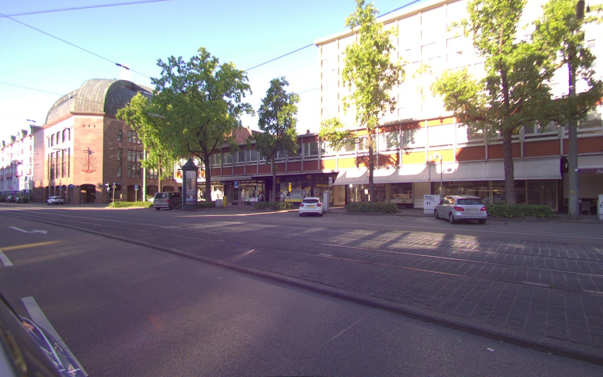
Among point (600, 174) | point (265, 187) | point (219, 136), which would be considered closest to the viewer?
point (600, 174)

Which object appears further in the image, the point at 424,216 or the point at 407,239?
the point at 424,216

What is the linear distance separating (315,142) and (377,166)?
25.4ft

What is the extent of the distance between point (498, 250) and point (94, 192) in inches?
2892

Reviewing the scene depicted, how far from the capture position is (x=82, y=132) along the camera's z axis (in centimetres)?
5700

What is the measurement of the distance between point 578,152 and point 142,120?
141ft

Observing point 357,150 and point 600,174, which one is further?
point 357,150

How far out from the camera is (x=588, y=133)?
20864 mm

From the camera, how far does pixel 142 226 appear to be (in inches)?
563

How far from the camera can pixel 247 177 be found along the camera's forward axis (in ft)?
133

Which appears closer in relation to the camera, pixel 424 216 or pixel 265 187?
pixel 424 216

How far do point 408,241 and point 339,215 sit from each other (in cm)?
1663

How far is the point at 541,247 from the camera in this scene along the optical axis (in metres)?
8.13

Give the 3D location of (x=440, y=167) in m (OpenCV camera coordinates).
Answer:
(12.05, -1.59, 26.35)

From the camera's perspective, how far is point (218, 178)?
43.9 m

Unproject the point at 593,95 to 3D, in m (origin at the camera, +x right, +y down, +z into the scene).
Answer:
(14.43, -4.36, 15.26)

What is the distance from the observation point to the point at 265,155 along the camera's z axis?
33.2m

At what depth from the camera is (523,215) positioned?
18.2 m

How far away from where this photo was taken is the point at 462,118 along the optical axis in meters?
22.3

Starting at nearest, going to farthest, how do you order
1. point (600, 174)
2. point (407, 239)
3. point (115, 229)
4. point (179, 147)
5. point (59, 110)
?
1. point (407, 239)
2. point (115, 229)
3. point (600, 174)
4. point (179, 147)
5. point (59, 110)

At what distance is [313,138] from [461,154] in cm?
1474

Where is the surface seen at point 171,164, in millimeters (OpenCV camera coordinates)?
(-21237, -3745, 52851)

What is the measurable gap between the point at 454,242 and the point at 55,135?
78.1 m
